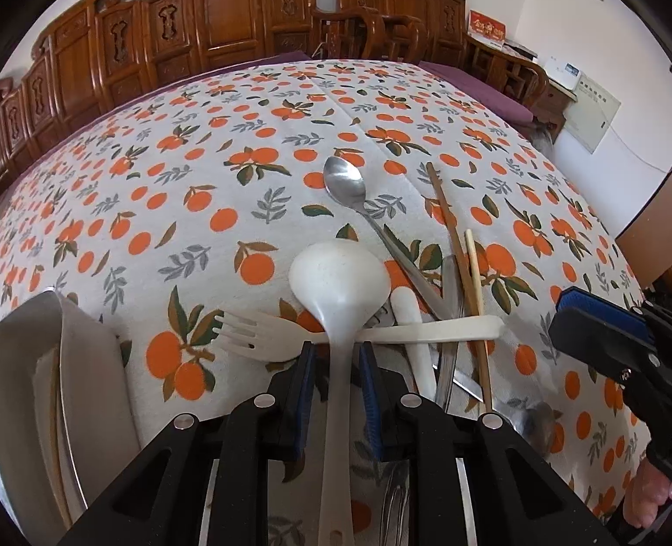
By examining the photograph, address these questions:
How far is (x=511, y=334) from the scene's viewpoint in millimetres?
139

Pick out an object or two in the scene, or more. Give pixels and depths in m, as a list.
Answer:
- white ladle [338,292]: 0.123 m

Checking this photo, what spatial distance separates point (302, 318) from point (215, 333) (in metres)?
0.048

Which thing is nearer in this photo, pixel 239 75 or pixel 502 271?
pixel 502 271

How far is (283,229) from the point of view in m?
0.170

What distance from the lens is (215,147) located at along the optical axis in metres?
0.223

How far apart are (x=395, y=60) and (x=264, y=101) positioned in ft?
1.964

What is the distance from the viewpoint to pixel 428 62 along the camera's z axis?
907 millimetres

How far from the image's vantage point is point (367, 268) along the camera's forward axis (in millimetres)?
135

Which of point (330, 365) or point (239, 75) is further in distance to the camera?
point (239, 75)

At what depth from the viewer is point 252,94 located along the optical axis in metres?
0.301

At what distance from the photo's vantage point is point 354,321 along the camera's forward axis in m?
0.120

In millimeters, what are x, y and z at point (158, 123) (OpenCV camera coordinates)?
(-246, -211, 267)

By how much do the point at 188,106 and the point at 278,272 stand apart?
334mm

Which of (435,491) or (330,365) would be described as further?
(330,365)

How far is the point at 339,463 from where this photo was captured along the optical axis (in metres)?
0.099

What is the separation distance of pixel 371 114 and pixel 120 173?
0.966ft

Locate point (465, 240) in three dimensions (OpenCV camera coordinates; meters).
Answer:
(0.093, -0.024, 0.176)
